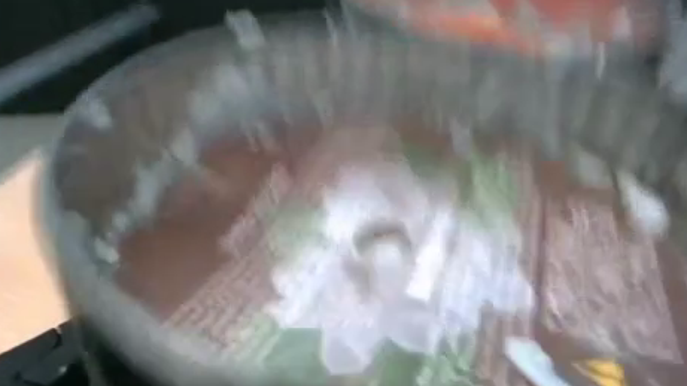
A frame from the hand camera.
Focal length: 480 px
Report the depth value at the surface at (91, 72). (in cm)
193.9 centimetres.
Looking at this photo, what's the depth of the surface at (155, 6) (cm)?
183.0 centimetres.
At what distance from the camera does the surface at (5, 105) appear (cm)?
197.7 centimetres.
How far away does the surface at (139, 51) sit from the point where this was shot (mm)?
1922 millimetres.
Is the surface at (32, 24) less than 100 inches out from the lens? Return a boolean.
True
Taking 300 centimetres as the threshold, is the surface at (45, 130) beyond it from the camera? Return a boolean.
False
